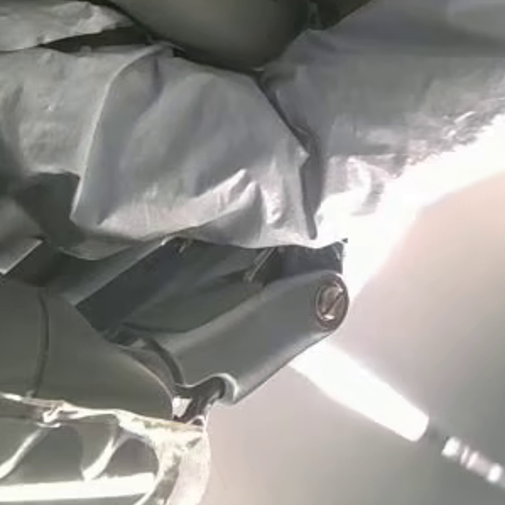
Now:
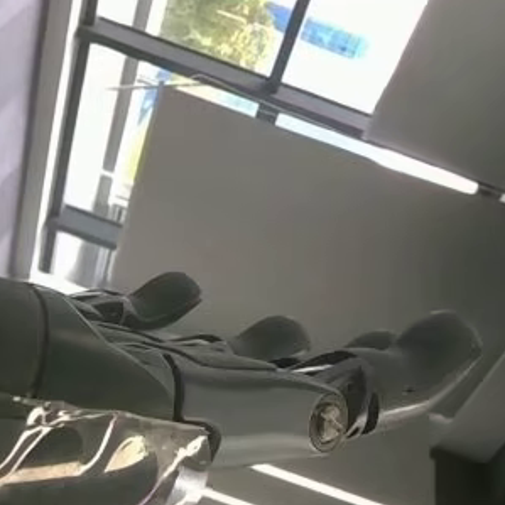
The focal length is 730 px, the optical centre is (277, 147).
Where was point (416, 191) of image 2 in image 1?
[358, 423]
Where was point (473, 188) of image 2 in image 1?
[421, 430]
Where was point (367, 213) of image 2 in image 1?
[303, 436]
